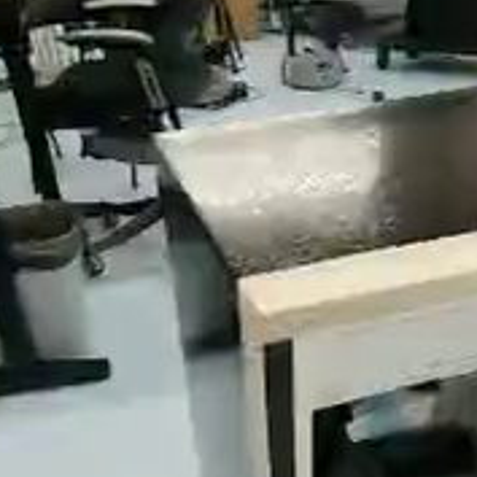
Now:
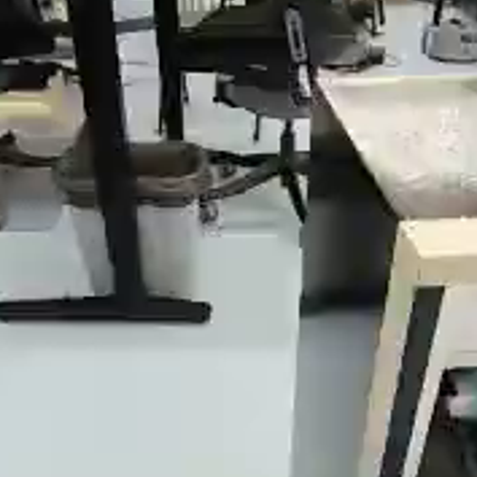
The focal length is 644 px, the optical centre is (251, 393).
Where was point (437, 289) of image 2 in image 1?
[285, 342]
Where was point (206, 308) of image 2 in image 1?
[103, 364]
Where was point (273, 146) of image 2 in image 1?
[152, 191]
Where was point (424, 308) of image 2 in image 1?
[277, 361]
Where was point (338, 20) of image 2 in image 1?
[194, 63]
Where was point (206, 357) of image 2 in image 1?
[108, 414]
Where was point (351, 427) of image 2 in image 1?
out of view
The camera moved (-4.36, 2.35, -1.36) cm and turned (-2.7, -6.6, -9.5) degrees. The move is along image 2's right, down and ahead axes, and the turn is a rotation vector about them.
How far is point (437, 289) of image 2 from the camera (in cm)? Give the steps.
Match in image 1: (285, 342)
Lens distortion: small
With the camera's turn undone = (285, 342) rotated by (2.7, 6.6, 9.5) degrees = (371, 323)
Parallax in x = 371 − 437 = -66 px
Pixels from centre = 371 − 251 = 120 px
Depth = (focal length × move right − pixels from centre × move ahead) / parallax = (644 × (-4.36) − 120 × (-1.36)) / (-66) = (-2807.84 − (-163.2)) / (-66) = -2644.64 / (-66) = 40.1 cm
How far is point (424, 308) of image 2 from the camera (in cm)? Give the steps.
Match in image 1: (277, 361)
Lens distortion: small
With the camera's turn undone = (277, 361) rotated by (2.7, 6.6, 9.5) degrees = (359, 341)
Parallax in x = 359 − 424 = -65 px
Pixels from centre = 359 − 251 = 108 px
Depth = (focal length × move right − pixels from centre × move ahead) / parallax = (644 × (-4.36) − 108 × (-1.36)) / (-65) = (-2807.84 − (-146.88)) / (-65) = -2660.96 / (-65) = 40.9 cm
